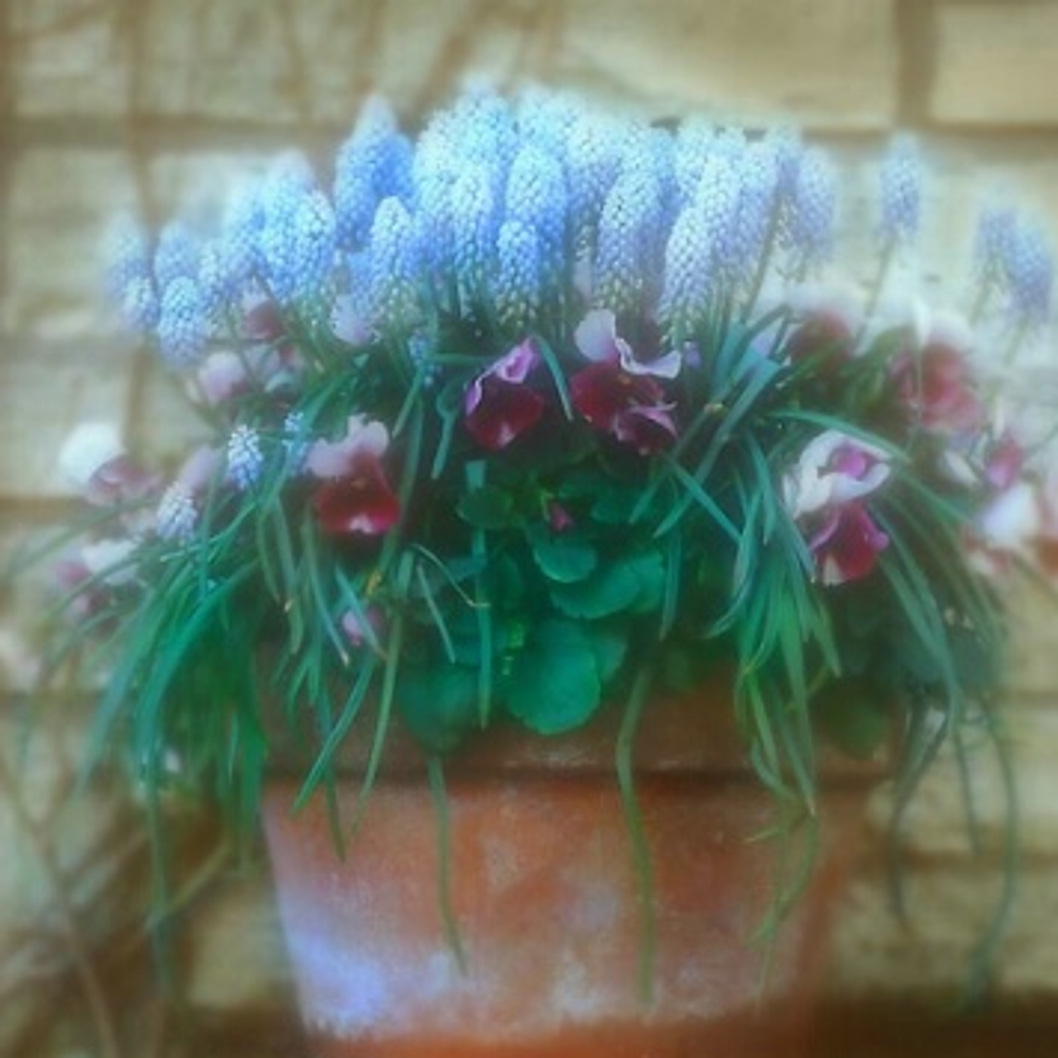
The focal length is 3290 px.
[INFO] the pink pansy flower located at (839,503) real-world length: 4.9 centimeters
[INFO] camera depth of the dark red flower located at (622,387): 106.1 centimeters
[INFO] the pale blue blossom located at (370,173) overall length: 5.0 centimeters
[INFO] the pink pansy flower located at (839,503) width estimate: 3.2 centimeters
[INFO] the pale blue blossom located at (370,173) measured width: 2.7 centimeters
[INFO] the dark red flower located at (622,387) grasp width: 3.7 centimeters
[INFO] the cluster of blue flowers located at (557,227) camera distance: 107.7 centimeters
